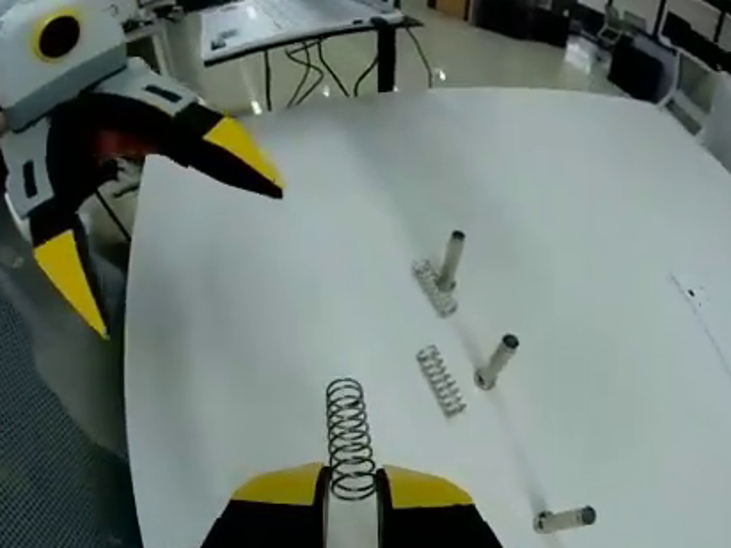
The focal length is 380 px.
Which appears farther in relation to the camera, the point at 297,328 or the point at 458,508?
the point at 297,328

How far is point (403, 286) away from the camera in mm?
317

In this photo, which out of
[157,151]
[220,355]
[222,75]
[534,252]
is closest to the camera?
[157,151]

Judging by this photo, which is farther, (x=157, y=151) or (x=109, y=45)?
(x=157, y=151)

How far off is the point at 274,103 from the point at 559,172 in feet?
7.453

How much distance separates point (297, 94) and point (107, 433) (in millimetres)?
2567

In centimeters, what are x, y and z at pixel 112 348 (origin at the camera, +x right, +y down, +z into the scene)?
(-22.6, 6.3, 27.8)

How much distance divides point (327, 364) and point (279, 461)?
8.0cm

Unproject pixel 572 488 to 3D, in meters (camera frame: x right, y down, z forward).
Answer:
(0.151, 0.148, 0.207)

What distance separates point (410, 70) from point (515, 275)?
9.846ft

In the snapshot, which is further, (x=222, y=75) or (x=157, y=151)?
(x=222, y=75)

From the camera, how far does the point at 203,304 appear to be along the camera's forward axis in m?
0.301

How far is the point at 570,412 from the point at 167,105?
33.3 cm

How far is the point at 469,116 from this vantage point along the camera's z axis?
528 millimetres

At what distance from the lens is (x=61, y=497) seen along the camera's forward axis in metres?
0.156

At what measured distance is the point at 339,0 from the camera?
0.477 meters

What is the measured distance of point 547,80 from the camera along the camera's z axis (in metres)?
2.944

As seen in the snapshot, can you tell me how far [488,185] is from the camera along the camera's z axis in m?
0.412

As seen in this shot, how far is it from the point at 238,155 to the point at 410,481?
153 millimetres

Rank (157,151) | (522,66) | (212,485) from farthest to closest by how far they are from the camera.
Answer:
(522,66) > (212,485) > (157,151)

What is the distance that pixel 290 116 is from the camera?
20.26 inches

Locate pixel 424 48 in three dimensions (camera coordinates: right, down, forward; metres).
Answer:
(0.608, -2.233, 3.209)

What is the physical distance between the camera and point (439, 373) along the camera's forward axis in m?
0.266
